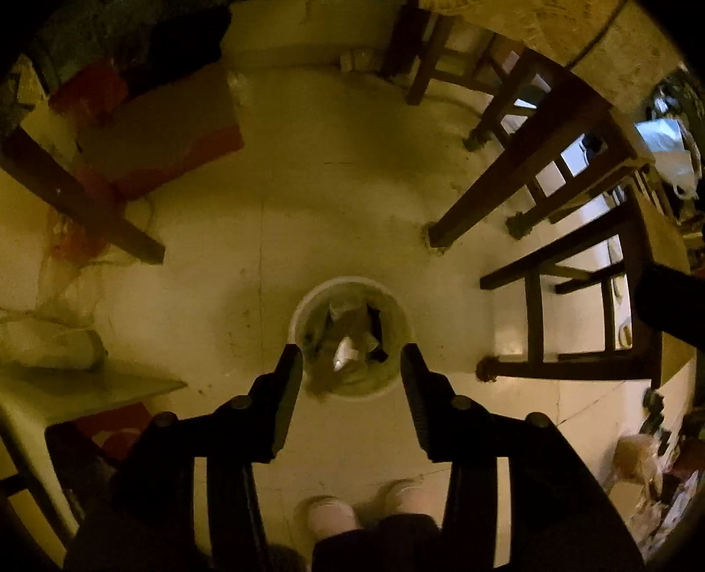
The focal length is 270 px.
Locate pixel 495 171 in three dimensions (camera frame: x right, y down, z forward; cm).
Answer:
(20.6, -16.2, 32.9)

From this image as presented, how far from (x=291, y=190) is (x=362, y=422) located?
19.73 inches

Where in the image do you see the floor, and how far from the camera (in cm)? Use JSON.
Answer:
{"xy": [308, 197], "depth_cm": 55.8}

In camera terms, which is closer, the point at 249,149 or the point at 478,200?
the point at 478,200

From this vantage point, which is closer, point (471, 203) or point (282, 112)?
point (471, 203)

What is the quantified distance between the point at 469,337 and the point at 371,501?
16.57 inches

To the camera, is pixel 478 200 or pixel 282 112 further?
pixel 282 112

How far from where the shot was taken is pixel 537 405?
1.759ft

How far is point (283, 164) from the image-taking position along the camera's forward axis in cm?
56.9

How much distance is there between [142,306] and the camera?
44.9cm

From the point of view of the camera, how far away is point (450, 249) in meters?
0.583

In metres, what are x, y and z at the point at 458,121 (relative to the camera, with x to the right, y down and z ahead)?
(0.333, -0.514, 0.700)

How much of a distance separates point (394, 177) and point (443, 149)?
0.660 feet

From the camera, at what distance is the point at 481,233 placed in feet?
1.995

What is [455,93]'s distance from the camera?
29.26 inches

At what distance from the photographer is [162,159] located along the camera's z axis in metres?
0.453

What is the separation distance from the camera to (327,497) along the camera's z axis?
0.427m

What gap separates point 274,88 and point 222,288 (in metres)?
0.612
